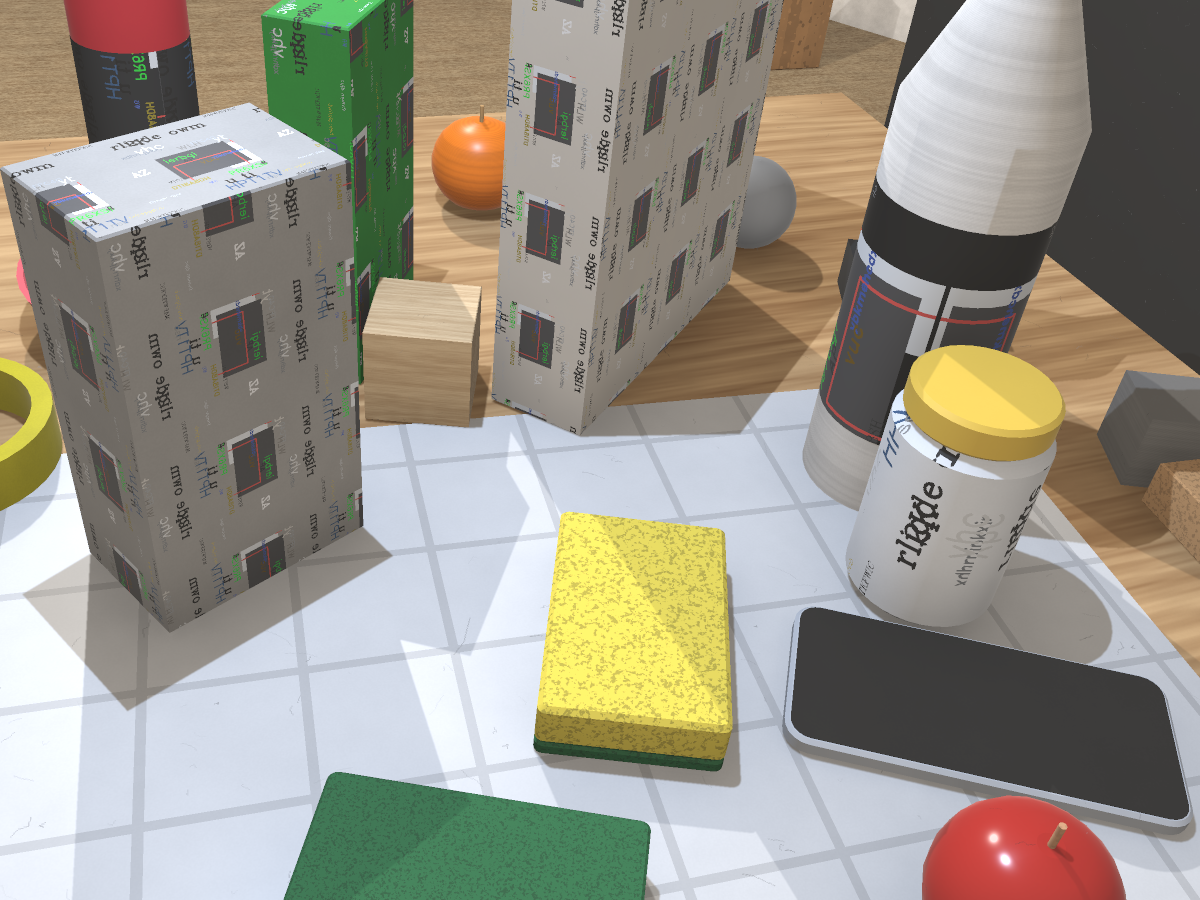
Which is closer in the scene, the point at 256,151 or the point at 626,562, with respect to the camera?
the point at 256,151

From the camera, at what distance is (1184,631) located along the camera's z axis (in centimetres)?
51.5

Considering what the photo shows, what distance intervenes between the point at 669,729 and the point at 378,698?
11.1 centimetres

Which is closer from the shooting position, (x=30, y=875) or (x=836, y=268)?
(x=30, y=875)

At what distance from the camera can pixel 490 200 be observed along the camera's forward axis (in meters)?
0.729

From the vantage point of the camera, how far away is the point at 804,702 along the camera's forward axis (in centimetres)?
45.1

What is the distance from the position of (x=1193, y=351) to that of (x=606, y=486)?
438 mm

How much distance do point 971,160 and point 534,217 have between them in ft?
0.611

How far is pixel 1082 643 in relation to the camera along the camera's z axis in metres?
0.502

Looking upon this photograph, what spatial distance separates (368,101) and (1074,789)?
0.403 meters

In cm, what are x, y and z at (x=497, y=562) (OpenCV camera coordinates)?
(-4.4, 4.8, 50.5)

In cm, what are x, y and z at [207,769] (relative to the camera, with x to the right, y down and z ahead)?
(-13.7, 11.1, 41.1)

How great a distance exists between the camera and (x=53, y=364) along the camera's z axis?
0.421 meters

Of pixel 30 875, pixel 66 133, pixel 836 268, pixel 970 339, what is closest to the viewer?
pixel 30 875

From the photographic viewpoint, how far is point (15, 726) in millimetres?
417

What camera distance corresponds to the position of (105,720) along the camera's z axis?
0.423 m

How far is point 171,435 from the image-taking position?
408 mm

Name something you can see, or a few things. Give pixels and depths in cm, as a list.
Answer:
- sponge [637, 644]: 44.2 cm
- block [421, 352]: 54.8 cm
